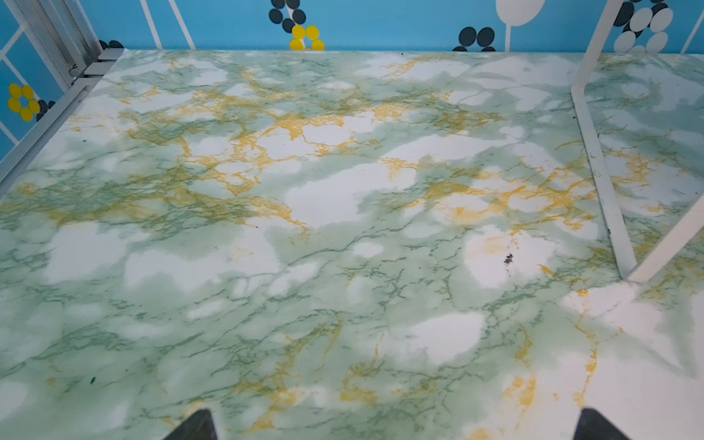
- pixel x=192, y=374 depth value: 182mm.
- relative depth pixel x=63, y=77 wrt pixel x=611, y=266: 205mm.
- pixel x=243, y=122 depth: 308mm.
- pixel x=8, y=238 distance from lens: 242mm.
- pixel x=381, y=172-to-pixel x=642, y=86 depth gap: 63mm.
